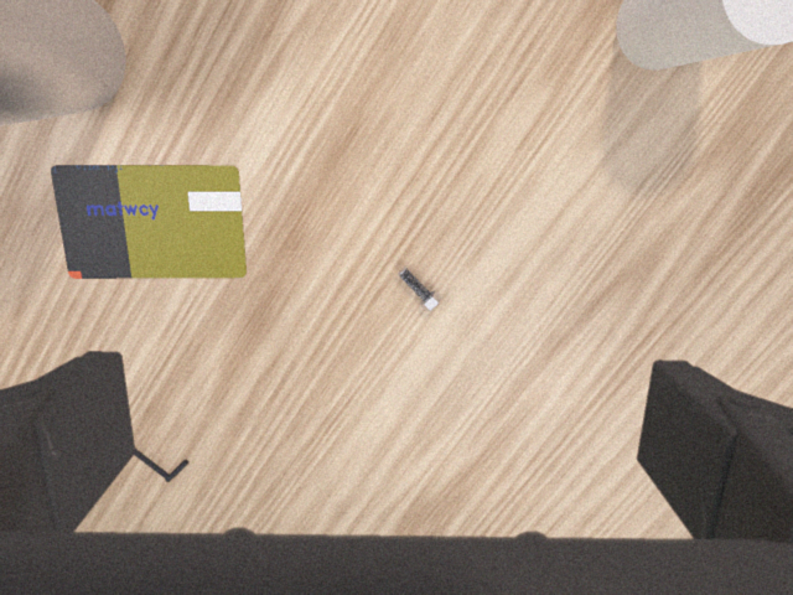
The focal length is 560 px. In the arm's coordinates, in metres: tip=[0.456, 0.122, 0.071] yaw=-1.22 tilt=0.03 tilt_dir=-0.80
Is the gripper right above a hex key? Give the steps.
Hex key: pixel (159, 469)
Spot straight below the gripper: (382, 250)
Offset right in the image ≈ -0.120 m
Offset up in the image ≈ -0.122 m
Image right, in the arm's axes = (cos(yaw), sin(yaw)) = (cos(-1.22), sin(-1.22)) = (0.344, -0.939)
Image up, in the arm's axes = (-sin(yaw), cos(yaw)) = (0.939, 0.344)
Move = offset right · image right + offset up · image up = -0.120 · (0.344, -0.939) + (-0.122) · (0.939, 0.344) = (-0.156, 0.071) m
Target = tip + move = (0.456, 0.122) + (-0.156, 0.071) = (0.300, 0.193) m
Distance to move = √((-0.156)² + 0.071²) = 0.171 m
Lined up (within 0.02 m)? 0.171 ≥ 0.02, so no
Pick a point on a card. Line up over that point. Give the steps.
Card: pixel (150, 221)
Spot straight below the gripper: (382, 250)
Offset right in the image ≈ -0.110 m
Offset up in the image ≈ 0.013 m
Image right, in the arm's axes = (cos(yaw), sin(yaw)) = (cos(-1.22), sin(-1.22)) = (0.344, -0.939)
Image up, in the arm's axes = (-sin(yaw), cos(yaw)) = (0.939, 0.344)
Move = offset right · image right + offset up · image up = -0.110 · (0.344, -0.939) + 0.013 · (0.939, 0.344) = (-0.026, 0.108) m
Target = tip + move = (0.456, 0.122) + (-0.026, 0.108) = (0.430, 0.230) m
Distance to move = √((-0.026)² + 0.108²) = 0.111 m
Lined up before moving (within 0.02 m)? 0.111 ≥ 0.02, so no
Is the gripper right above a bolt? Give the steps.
Bolt: pixel (420, 290)
Spot straight below the gripper: (382, 250)
Offset right in the image ≈ 0.019 m
Offset up in the image ≈ -0.019 m
Image right, in the arm's axes = (cos(yaw), sin(yaw)) = (cos(-1.22), sin(-1.22)) = (0.344, -0.939)
Image up, in the arm's axes = (-sin(yaw), cos(yaw)) = (0.939, 0.344)
Move = offset right · image right + offset up · image up = 0.019 · (0.344, -0.939) + (-0.019) · (0.939, 0.344) = (-0.011, -0.024) m
Target = tip + move = (0.456, 0.122) + (-0.011, -0.024) = (0.445, 0.098) m
Distance to move = √((-0.011)² + (-0.024)²) = 0.026 m
Lined up (within 0.02 m)? 0.026 ≥ 0.02, so no
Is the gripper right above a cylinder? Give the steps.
Cylinder: pixel (699, 29)
Spot straight below the gripper: (382, 250)
Offset right in the image ≈ 0.107 m
Offset up in the image ≈ 0.092 m
Image right, in the arm's axes = (cos(yaw), sin(yaw)) = (cos(-1.22), sin(-1.22)) = (0.344, -0.939)
Image up, in the arm's axes = (-sin(yaw), cos(yaw)) = (0.939, 0.344)
Move = offset right · image right + offset up · image up = 0.107 · (0.344, -0.939) + 0.092 · (0.939, 0.344) = (0.123, -0.069) m
Target = tip + move = (0.456, 0.122) + (0.123, -0.069) = (0.579, 0.053) m
Distance to move = √(0.123² + (-0.069)²) = 0.141 m
Lined up (within 0.02 m)? 0.141 ≥ 0.02, so no
